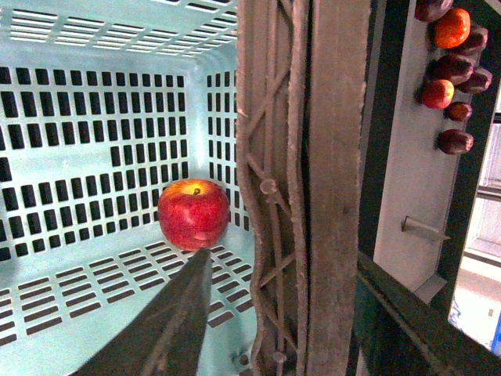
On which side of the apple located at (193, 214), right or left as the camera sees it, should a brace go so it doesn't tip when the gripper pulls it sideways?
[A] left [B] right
[B] right

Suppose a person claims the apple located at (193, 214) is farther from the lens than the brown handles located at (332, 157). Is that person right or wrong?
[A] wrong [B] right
[B] right

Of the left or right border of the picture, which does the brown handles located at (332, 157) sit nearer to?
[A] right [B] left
[A] right

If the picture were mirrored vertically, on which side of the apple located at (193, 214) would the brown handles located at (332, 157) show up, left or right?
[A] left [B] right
[B] right

